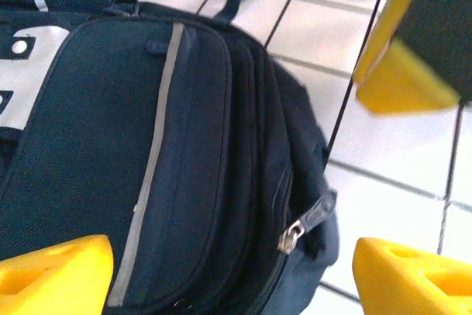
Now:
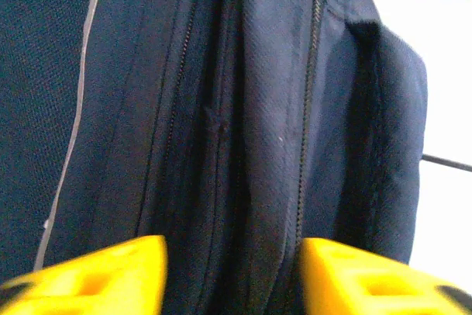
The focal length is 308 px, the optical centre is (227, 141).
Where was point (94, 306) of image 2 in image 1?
on the gripper
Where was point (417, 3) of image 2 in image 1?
[359, 181]
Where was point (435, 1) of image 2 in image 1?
[370, 183]
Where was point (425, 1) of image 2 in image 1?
[364, 181]
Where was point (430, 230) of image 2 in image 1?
out of view
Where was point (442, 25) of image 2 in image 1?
[374, 201]
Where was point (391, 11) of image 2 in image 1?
[341, 183]
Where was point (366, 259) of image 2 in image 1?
on the gripper
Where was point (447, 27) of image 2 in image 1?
[377, 203]
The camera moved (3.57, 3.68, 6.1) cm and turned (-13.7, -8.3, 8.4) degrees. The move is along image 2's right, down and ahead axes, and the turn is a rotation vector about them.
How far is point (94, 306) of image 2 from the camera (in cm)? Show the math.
In image 1: it moves with the camera, so can't triangulate
Depth by eye ≈ 5.7 cm
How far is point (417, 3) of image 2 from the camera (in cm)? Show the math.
In image 1: (359, 181)
Lens distortion: small
Without the rotation = (359, 181) rotated by (13.7, 8.3, -8.4) degrees = (416, 82)
Shift in y = 82 - 3 = 79 px
Pixels from centre = 82 - 141 = -59 px
Depth = (focal length · move down - pixels from centre · move ahead) / shift = (308 · 3.68 - (-59) · 6.1) / 79 = (1133.44 - (-359.9)) / 79 = 1493.34 / 79 = 18.9 cm
